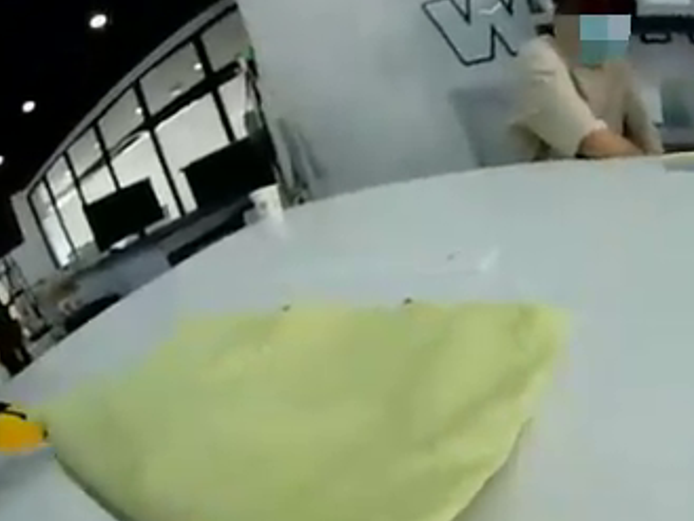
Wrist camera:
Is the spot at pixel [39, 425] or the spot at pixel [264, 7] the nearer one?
The spot at pixel [39, 425].
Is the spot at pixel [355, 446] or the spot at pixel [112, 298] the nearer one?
The spot at pixel [355, 446].
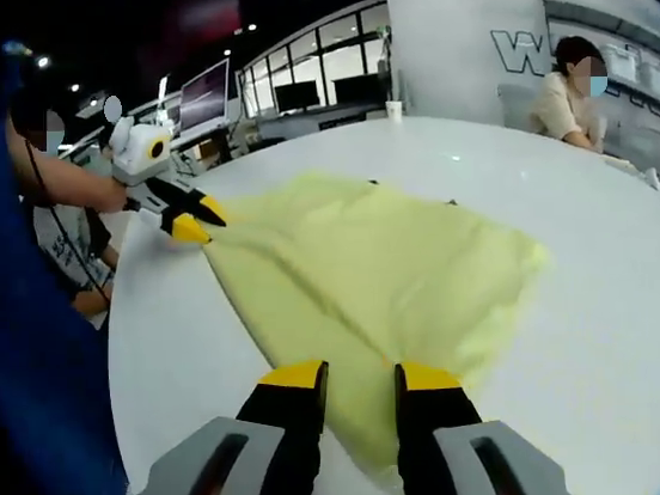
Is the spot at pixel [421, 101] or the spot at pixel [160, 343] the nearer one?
The spot at pixel [160, 343].
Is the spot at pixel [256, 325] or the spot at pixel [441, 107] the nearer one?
The spot at pixel [256, 325].
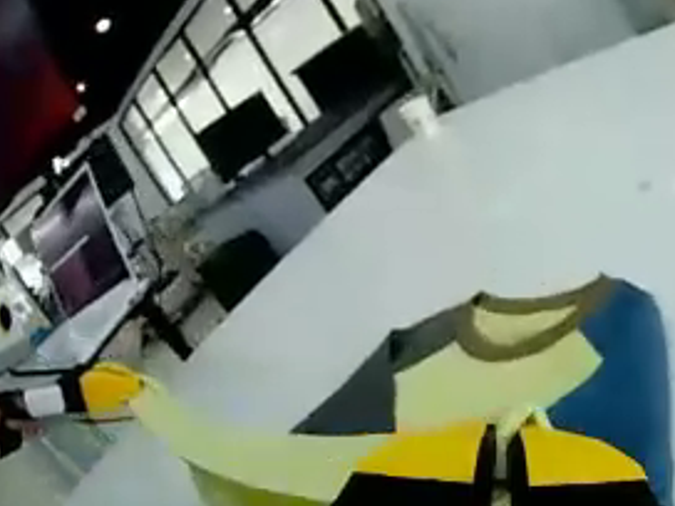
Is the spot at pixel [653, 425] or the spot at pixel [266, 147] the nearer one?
The spot at pixel [653, 425].
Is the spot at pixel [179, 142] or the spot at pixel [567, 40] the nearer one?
The spot at pixel [567, 40].
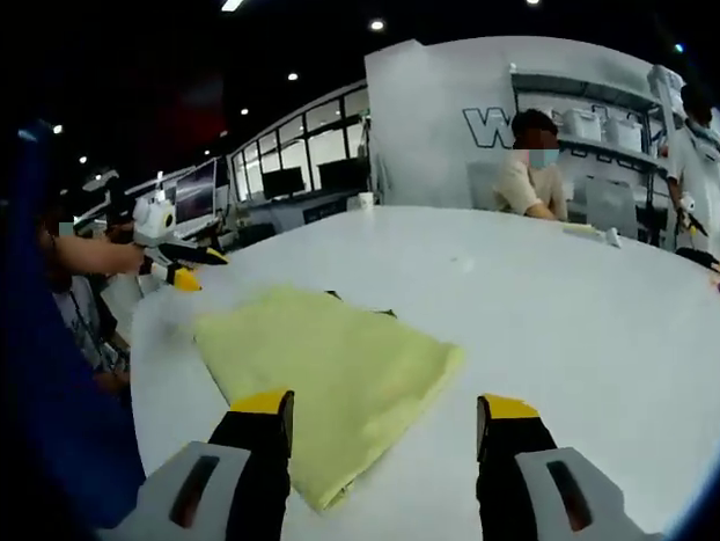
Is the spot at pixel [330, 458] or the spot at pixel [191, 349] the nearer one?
The spot at pixel [330, 458].
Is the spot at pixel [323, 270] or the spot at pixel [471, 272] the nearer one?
The spot at pixel [471, 272].
